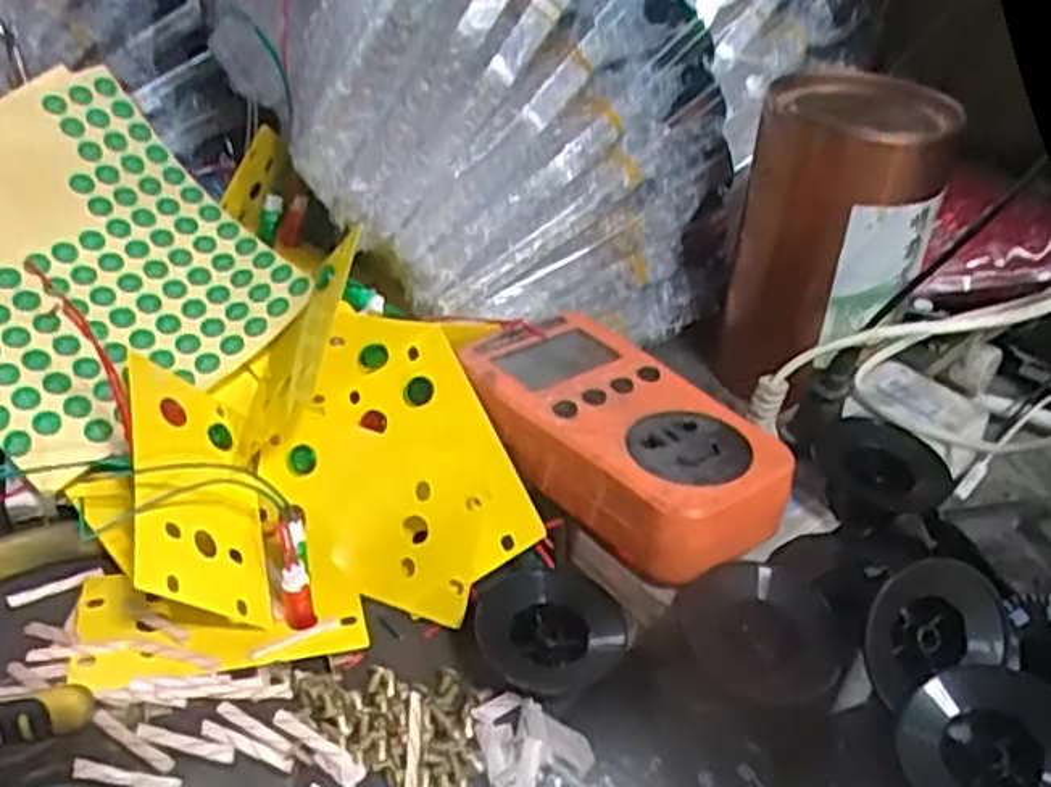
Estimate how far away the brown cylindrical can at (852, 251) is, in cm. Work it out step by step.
Edges: (812, 71), (747, 398)
Real size ≈ 15.7 cm
Size in the image = sqrt((812 - 747)^2 + (398 - 71)^2) = 333 px
Focal length ≈ 970 px
Depth = focal length * real size / size in the image = 970 * 15.7 / 333 = 45.7 cm
